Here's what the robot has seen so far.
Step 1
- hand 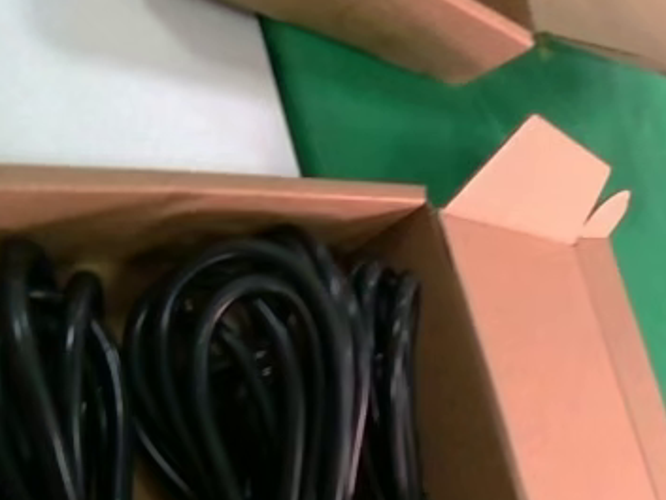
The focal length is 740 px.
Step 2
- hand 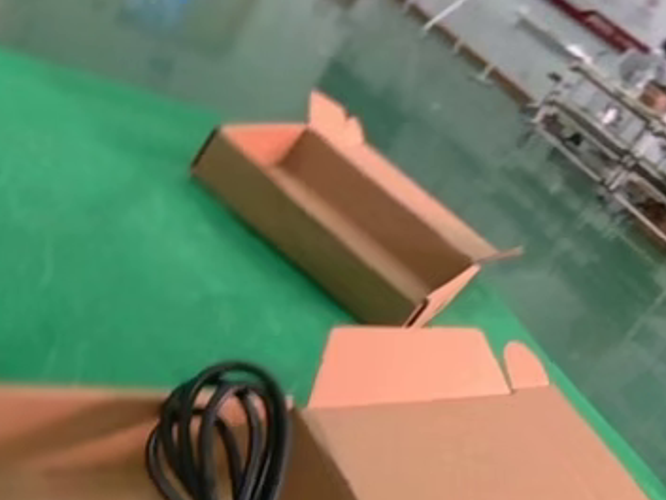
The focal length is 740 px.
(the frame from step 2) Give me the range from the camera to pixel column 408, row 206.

It's roughly 31 inches from the lens.

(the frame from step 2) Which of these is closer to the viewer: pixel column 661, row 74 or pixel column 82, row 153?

Pixel column 82, row 153 is closer to the camera.

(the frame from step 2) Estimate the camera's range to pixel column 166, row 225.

Around 24 inches.

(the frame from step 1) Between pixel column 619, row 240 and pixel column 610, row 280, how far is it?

It comes to 3 inches.

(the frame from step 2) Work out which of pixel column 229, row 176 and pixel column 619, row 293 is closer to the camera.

Pixel column 229, row 176 is closer.

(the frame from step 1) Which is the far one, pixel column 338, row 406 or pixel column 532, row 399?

Pixel column 532, row 399 is further away.

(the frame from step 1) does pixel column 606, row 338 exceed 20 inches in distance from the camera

no

